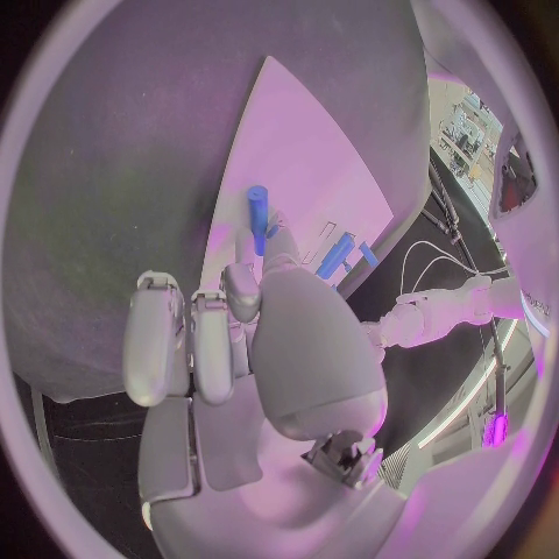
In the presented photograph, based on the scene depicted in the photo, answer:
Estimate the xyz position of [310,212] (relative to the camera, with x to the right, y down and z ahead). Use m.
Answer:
(0.037, -0.054, 0.152)

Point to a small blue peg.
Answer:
(256, 211)

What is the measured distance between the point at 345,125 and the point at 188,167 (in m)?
0.123

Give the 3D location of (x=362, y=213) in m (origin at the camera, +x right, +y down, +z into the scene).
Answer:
(0.137, -0.081, 0.212)

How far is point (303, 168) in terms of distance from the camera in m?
0.112

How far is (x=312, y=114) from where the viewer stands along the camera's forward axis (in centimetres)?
8.3

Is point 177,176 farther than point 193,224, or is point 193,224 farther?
point 193,224

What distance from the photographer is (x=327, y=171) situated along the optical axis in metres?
0.125

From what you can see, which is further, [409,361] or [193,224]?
[409,361]

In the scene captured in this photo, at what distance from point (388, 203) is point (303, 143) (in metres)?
0.248

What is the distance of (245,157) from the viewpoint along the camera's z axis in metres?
0.086

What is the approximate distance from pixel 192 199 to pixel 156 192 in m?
0.024

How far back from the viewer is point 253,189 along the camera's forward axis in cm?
10.1

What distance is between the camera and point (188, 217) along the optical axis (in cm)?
9.5

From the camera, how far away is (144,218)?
0.251ft

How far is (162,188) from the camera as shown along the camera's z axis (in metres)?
0.073

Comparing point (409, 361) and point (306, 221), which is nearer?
point (306, 221)

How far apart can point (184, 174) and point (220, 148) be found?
2.4 cm
